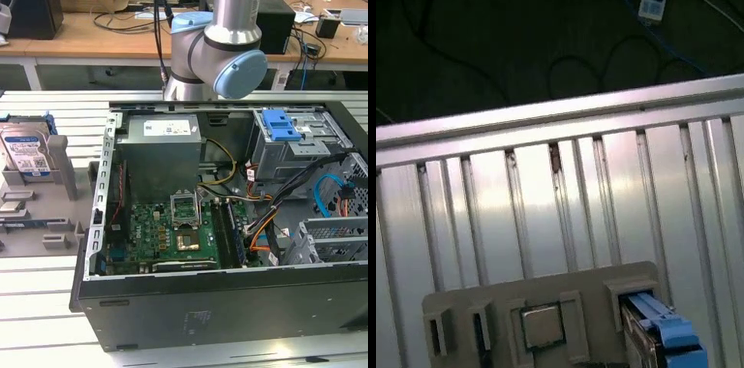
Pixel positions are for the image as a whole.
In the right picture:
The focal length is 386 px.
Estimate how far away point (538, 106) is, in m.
0.345
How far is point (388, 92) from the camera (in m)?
1.177
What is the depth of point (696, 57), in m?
1.208
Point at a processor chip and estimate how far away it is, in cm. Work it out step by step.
Pixel: (543, 327)
Edges: (539, 307), (546, 347)
Size in the image = sqrt((546 - 539)**2 + (347 - 307)**2) = 41 px
Real size ~ 3.5 cm
Distance from the camera = focal length * real size / size in the image = 386 * 3.5 / 41 = 33.0 cm
